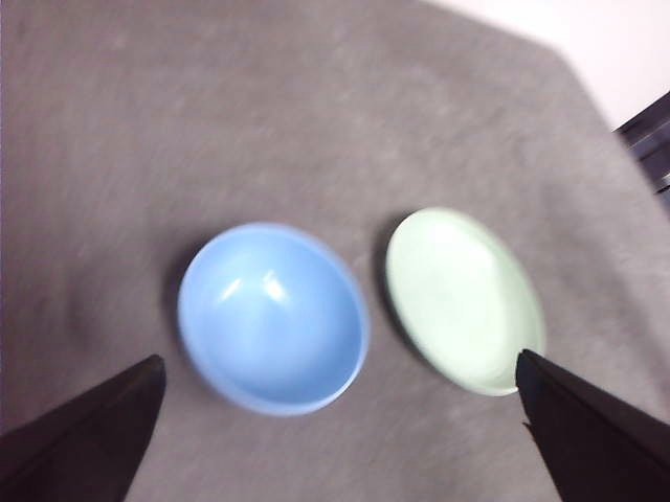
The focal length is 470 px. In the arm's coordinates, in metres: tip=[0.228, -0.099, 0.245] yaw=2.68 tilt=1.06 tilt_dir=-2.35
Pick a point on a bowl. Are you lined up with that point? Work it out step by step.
Bowl: pixel (273, 317)
Going straight down, the gripper lands at: (165, 496)
Offset right in the image ≈ 0.055 m
Offset up in the image ≈ 0.128 m
Image right, in the arm's axes = (cos(yaw), sin(yaw)) = (cos(2.68), sin(2.68)) = (-0.895, 0.445)
Image up, in the arm's axes = (-sin(yaw), cos(yaw)) = (-0.445, -0.895)
Move = offset right × image right + offset up × image up = 0.055 × (-0.895, 0.445) + 0.128 × (-0.445, -0.895) = (-0.106, -0.090) m
Target = tip + move = (0.228, -0.099) + (-0.106, -0.090) = (0.122, -0.189) m
Length of the move = √((-0.106)² + (-0.090)²) = 0.139 m
Lined up (within 0.02 m)? 0.139 ≥ 0.02, so no
